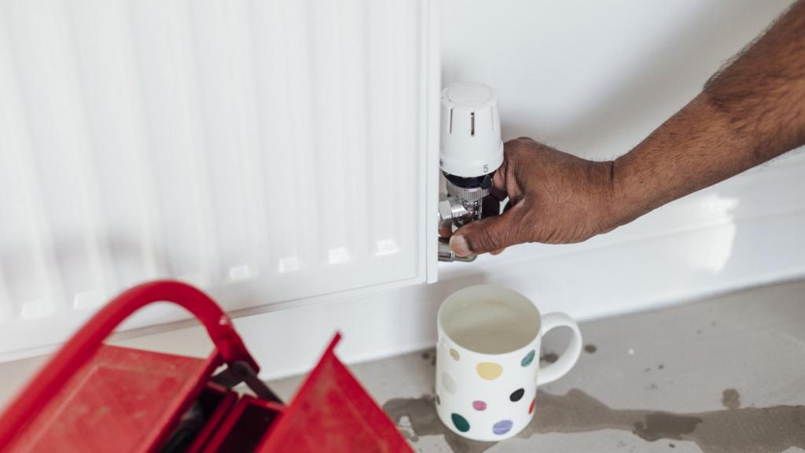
### Jaw opening for the thermostatic radiator valve at pixel (468,156)? Measure in cm.
Approximately 4.4 cm

### Please, the length of the thermostatic radiator valve at pixel (468,156)? Measure in cm.
Approximately 12.7 cm

